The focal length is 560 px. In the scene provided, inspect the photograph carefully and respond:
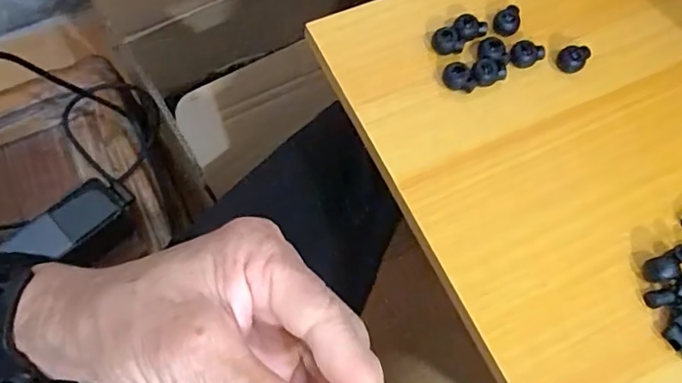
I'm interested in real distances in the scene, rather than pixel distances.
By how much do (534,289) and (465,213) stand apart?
57 millimetres

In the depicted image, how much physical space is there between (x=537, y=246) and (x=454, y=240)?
4.7 cm

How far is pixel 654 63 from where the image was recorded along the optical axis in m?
0.380

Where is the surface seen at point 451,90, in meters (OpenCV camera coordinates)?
(0.071, -0.065, 0.360)

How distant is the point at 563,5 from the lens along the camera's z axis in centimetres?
39.2

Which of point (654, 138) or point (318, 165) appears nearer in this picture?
point (654, 138)

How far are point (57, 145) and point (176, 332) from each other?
52.7cm

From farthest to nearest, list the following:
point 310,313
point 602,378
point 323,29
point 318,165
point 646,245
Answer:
point 318,165
point 323,29
point 646,245
point 602,378
point 310,313

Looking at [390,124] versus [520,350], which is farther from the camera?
[390,124]

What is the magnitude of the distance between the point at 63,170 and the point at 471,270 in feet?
1.614

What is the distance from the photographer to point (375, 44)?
0.371m

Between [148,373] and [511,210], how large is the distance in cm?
22.5

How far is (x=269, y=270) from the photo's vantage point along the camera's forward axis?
0.192 meters

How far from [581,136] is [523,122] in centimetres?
3.7

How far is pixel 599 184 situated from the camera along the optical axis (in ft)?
1.110

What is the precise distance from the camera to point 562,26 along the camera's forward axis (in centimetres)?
38.6

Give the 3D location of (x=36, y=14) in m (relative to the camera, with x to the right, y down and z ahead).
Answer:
(-0.502, -0.292, 0.921)

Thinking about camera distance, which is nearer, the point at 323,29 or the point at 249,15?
the point at 323,29

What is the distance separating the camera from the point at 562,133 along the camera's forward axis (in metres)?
0.352

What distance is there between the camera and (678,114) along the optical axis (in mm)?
364

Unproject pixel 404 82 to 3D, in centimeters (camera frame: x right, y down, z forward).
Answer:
(4.1, -7.1, 36.2)

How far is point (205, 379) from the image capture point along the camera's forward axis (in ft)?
0.580

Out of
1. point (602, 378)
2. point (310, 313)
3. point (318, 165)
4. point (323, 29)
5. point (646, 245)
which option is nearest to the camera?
point (310, 313)
